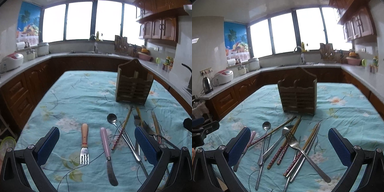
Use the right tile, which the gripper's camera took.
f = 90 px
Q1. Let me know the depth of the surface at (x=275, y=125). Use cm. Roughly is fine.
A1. 30 cm

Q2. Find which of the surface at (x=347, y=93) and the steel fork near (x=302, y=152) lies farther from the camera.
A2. the surface at (x=347, y=93)

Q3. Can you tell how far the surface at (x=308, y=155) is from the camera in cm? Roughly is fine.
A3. 18 cm

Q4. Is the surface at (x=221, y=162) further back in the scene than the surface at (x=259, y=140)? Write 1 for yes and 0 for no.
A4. 0

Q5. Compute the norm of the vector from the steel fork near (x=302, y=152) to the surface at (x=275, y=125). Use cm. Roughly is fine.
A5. 14 cm

